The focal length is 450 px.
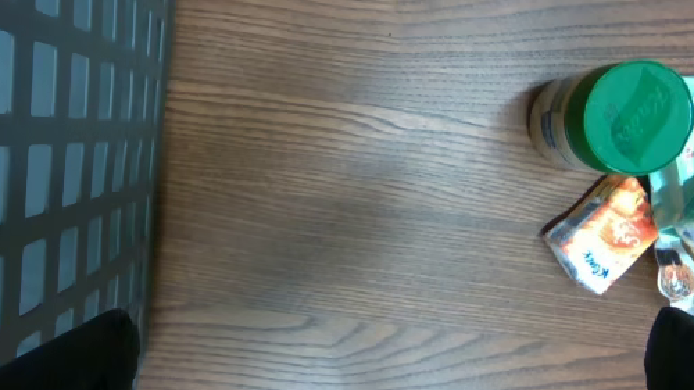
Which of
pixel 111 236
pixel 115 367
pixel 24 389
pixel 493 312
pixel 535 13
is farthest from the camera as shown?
pixel 493 312

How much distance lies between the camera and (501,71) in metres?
0.320

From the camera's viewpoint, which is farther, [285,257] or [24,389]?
[285,257]

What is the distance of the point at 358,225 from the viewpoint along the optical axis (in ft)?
1.111

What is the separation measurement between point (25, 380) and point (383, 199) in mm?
278

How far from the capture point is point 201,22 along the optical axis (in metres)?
0.323

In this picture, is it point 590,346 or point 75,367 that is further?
point 590,346

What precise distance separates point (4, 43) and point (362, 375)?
303mm

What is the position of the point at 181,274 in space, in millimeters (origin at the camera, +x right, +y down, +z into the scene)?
(-123, 59, 348)

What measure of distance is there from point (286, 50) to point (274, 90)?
0.030 metres

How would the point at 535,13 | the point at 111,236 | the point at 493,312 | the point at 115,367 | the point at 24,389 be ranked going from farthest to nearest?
the point at 493,312 → the point at 535,13 → the point at 111,236 → the point at 115,367 → the point at 24,389

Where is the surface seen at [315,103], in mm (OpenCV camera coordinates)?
(-22, -67, 328)

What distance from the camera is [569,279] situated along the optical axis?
0.339m

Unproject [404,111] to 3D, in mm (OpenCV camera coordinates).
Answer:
(43, -61, 326)

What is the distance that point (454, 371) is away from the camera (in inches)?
13.83

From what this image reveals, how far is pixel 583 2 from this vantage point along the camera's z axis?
0.311 m

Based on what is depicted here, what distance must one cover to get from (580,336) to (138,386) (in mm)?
345

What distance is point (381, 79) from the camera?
324 mm

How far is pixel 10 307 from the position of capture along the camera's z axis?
0.565 ft

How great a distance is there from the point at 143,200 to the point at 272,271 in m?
0.103

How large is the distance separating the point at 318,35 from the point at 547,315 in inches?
10.79

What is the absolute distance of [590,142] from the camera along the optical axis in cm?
24.1

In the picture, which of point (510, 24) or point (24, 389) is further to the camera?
point (510, 24)
